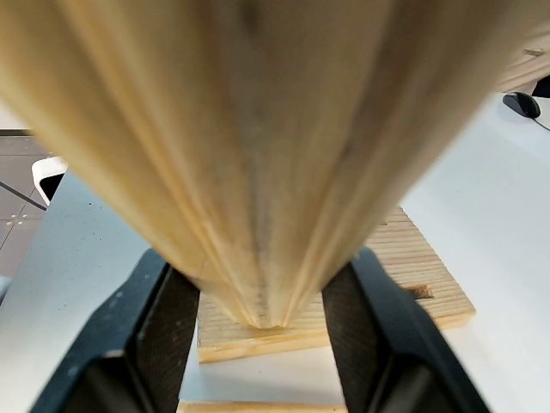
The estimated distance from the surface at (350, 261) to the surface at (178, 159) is 2 inches.
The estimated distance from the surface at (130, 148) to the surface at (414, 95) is 2 inches.
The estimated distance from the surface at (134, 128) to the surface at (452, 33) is 2 inches.
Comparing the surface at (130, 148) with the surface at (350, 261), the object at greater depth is the surface at (350, 261).
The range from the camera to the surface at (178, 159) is 2 inches.
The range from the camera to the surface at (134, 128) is 2 inches.
